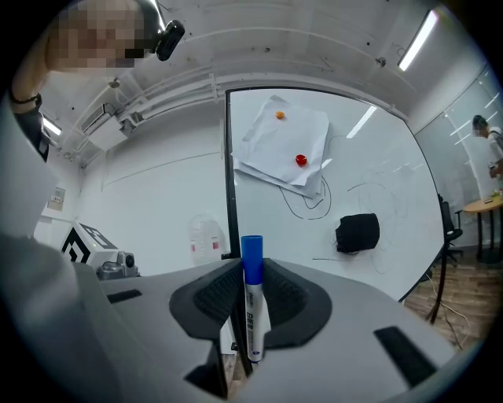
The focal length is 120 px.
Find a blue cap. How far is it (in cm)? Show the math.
Position in the image: (252, 252)
Endpoints: (242, 260), (262, 260)
Span in the image = 262 - 242 = 20 px
Physical span ~ 1.8 cm
Depth = focal length * physical span / span in the image = 120 * 1.8 / 20 = 10.8 cm
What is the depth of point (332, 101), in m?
0.35
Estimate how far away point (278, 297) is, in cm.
7.4
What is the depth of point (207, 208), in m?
1.20
